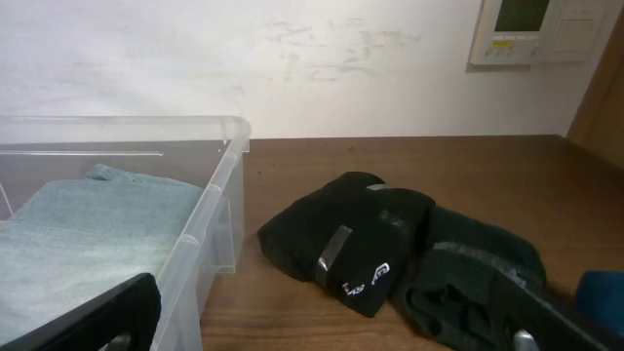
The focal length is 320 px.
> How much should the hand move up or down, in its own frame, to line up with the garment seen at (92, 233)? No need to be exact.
Shift 4 inches down.
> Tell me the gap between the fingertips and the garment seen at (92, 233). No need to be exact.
11 inches, roughly.
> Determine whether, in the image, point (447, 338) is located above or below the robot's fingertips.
In the image, point (447, 338) is below the robot's fingertips.
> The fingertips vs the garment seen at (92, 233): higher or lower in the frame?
The fingertips are lower in the frame.
